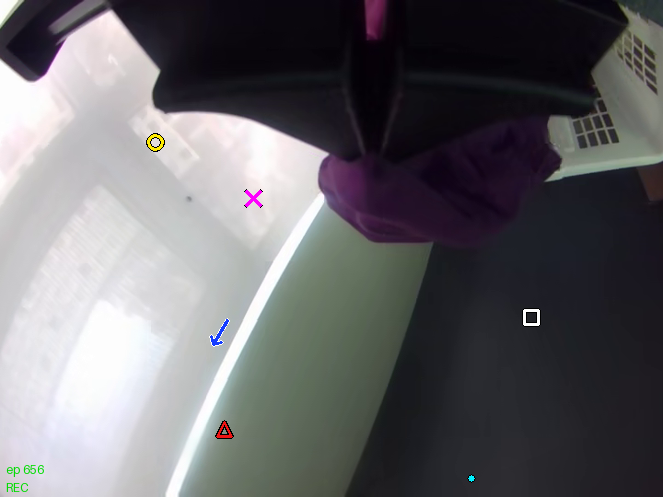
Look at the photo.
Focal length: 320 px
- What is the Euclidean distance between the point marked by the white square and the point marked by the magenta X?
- 33 inches
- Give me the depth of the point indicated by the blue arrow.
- 24 inches
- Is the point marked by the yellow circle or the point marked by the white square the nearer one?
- the point marked by the yellow circle
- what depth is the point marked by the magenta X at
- 27 inches
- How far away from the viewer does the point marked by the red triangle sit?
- 23 inches
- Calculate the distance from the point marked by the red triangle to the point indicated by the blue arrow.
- 8 inches
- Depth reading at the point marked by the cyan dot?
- 24 inches
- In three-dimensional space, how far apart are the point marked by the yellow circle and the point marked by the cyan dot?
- 43 inches
